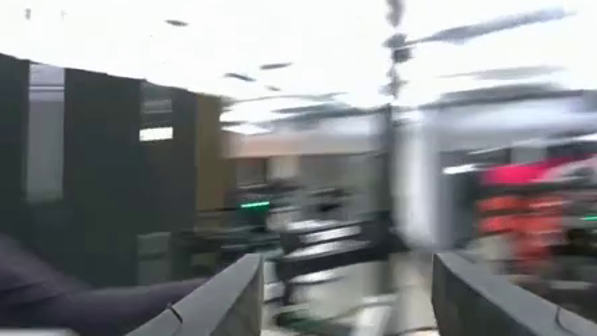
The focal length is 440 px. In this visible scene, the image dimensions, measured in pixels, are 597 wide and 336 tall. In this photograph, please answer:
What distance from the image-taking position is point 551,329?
0.210ft

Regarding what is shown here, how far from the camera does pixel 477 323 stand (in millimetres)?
80

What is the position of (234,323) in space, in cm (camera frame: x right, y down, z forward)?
(-1.1, 2.8, 7.6)

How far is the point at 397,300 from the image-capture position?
0.781 meters

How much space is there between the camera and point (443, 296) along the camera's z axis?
95 millimetres

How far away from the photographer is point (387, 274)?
0.770 metres

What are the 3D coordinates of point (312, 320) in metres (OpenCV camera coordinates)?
(0.028, 0.319, 0.897)

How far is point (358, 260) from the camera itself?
79.5cm

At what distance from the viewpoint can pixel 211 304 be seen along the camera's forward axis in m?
0.075

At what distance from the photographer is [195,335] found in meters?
0.064

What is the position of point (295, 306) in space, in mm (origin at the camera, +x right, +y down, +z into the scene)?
(-6, 293, 906)

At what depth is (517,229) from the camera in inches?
86.93
